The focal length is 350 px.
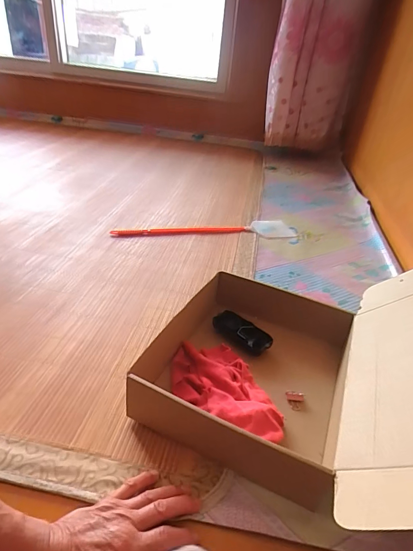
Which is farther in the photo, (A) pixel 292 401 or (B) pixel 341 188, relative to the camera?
(B) pixel 341 188

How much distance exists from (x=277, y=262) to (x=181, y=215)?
1.035 ft

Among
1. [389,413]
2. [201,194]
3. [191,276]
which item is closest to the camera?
[389,413]

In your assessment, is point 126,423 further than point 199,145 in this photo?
No

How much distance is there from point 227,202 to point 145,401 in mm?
791

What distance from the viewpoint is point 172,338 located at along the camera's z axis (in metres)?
0.557

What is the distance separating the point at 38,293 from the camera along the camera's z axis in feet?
2.292

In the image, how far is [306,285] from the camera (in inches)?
31.74

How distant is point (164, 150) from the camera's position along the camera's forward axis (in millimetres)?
1745

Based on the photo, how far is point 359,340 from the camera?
0.537 m

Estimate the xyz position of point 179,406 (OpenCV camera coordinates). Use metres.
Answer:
(-0.032, 0.155, 0.418)

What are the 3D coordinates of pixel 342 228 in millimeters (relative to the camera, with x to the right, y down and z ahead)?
(417, -145, 1082)

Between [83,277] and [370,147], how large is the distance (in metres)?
1.007

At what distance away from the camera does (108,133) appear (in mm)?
1763

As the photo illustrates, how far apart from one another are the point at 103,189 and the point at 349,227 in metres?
0.829

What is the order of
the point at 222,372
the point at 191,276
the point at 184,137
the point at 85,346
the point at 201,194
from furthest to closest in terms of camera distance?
the point at 184,137
the point at 201,194
the point at 191,276
the point at 85,346
the point at 222,372

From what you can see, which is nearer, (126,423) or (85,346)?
(126,423)

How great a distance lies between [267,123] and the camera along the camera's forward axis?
1.452m

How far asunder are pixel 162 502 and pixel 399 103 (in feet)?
3.654

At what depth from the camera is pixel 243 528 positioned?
37.4 cm

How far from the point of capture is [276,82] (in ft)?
4.230

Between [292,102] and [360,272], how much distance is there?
0.821 m

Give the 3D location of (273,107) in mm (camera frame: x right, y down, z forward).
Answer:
(261, -656, 1375)
